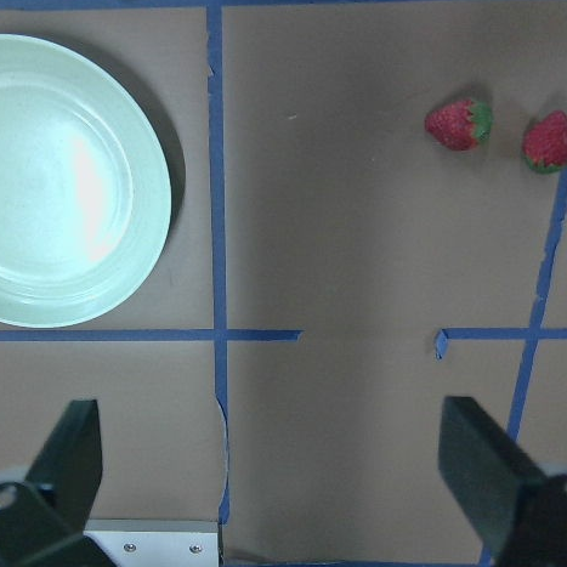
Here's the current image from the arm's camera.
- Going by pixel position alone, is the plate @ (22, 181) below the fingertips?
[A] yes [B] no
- [B] no
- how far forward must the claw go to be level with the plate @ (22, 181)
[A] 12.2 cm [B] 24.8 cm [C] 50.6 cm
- [B] 24.8 cm
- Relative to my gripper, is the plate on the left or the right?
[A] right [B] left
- [B] left
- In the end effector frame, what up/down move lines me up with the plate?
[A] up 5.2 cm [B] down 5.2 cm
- [A] up 5.2 cm
